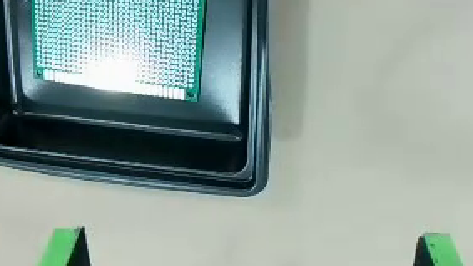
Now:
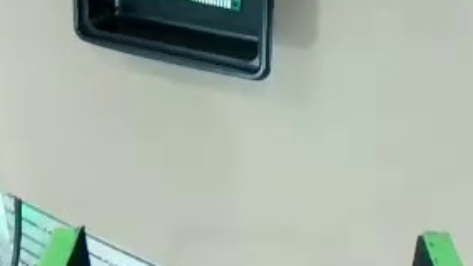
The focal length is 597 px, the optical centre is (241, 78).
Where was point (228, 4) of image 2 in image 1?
[183, 94]
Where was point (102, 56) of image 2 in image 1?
out of view
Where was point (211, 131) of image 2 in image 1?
[161, 241]
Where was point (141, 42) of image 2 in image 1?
[70, 157]
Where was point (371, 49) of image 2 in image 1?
[375, 133]
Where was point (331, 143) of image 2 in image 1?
[322, 238]
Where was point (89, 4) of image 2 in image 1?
out of view
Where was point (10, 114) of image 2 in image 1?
out of view
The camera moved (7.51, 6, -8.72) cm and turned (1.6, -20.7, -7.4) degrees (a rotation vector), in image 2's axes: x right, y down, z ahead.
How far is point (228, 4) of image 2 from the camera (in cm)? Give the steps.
Same point in image 1: (183, 94)
Lens distortion: small
Corrected for the turn = (183, 94) rotated by (-1.6, 20.7, 7.4) degrees = (399, 118)
Disparity in x = 399 - 228 = 171 px
Pixels from centre = 399 - 241 = 158 px
Depth = (focal length * move right - pixels from centre * move ahead) / disparity = (597 * 7.51 - 158 * (-8.72)) / 171 = (4483.47 - (-1377.76)) / 171 = 5861.23 / 171 = 34.3 cm
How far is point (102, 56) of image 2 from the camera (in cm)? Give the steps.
Same point in image 1: out of view, so can't triangulate
Estimated depth ≈ 41.5 cm
